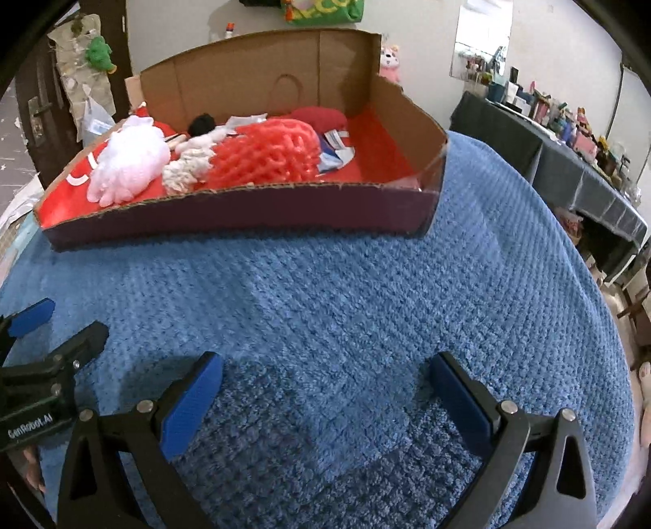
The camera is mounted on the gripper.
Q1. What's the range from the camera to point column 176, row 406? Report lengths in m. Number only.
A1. 0.064

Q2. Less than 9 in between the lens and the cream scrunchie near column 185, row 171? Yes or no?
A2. yes

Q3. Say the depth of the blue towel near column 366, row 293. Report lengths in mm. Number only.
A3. 127

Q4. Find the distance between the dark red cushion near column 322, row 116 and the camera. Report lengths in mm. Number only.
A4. 232

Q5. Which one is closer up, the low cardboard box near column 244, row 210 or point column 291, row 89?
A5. low cardboard box near column 244, row 210

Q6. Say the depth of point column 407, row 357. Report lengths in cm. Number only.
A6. 10.6

